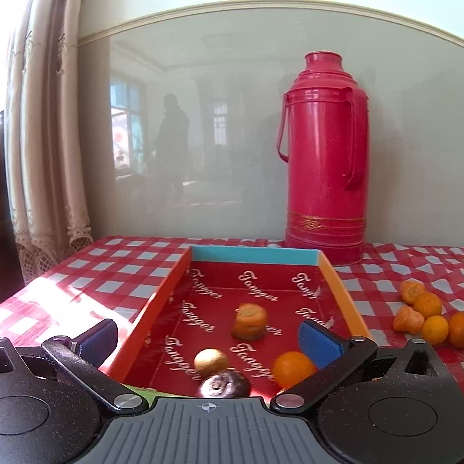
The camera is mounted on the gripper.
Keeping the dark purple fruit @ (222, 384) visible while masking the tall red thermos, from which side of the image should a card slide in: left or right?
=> Right.
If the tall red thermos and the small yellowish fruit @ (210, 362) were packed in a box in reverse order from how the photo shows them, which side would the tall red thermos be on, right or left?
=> Left.
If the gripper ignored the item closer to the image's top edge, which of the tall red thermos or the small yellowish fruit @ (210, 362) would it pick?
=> The small yellowish fruit.
